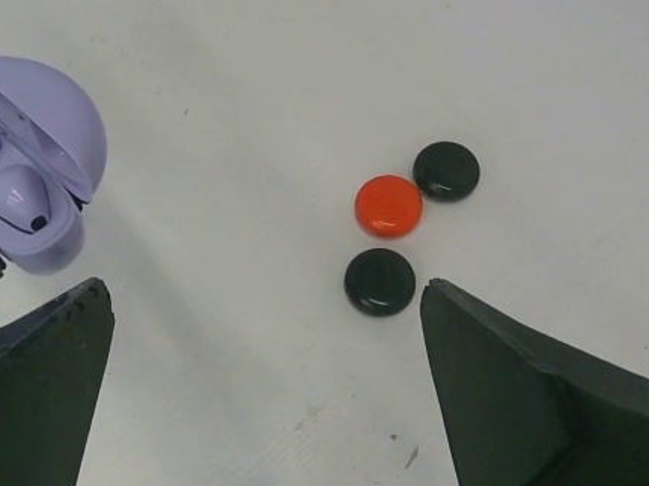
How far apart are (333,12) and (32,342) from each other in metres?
0.50

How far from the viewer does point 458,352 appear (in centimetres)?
12.5

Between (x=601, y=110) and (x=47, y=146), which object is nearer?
(x=47, y=146)

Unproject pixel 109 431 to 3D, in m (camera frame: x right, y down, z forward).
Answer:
(-0.144, 0.125, 0.383)

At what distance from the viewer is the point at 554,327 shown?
0.41 m

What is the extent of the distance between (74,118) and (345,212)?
1.078ft

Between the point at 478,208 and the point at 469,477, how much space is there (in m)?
0.35

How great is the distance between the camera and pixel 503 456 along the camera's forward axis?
104 millimetres

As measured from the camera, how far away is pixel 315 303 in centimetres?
41.9

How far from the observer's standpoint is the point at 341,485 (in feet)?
1.22

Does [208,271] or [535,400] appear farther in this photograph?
[208,271]

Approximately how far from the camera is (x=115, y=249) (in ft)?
1.43

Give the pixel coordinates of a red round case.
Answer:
(389,205)

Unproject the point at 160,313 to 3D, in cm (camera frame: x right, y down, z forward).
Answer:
(-11.8, 5.1, 41.5)

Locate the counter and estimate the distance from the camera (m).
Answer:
(392, 6), 0.536 m

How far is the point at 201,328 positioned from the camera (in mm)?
412

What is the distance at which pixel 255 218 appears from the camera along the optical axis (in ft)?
1.47

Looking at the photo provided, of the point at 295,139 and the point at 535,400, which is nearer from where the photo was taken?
the point at 535,400

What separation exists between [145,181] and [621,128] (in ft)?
1.25
